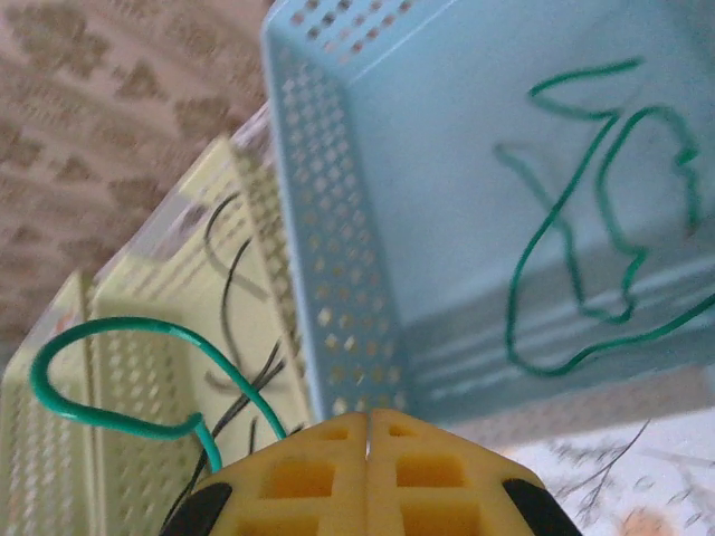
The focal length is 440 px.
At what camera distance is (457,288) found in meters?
0.26

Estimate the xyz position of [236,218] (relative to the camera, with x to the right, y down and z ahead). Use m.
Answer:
(-0.104, -0.041, 0.365)

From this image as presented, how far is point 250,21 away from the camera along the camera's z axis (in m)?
0.38

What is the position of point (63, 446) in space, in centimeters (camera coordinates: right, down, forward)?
(-34.1, 20.5, 49.4)

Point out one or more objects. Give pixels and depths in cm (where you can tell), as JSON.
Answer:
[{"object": "blue basket", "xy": [335, 257], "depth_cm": 25.8}, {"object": "green cable", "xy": [122, 322]}]

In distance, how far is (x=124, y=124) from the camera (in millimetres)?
433

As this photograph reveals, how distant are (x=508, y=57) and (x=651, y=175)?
0.12 metres

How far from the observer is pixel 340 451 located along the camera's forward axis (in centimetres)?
7.3

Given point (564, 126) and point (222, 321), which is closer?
point (564, 126)

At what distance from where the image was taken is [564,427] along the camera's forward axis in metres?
0.14

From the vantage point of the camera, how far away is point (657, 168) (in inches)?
8.03

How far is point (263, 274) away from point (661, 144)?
0.688 feet

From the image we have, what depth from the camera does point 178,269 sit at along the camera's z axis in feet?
1.28

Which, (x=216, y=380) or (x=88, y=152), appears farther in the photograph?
(x=88, y=152)

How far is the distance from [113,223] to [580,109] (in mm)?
542

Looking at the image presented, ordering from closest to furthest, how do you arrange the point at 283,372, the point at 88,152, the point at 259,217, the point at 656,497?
the point at 656,497 → the point at 259,217 → the point at 283,372 → the point at 88,152

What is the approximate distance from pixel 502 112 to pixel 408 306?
13.1 centimetres

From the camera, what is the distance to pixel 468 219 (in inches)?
10.25
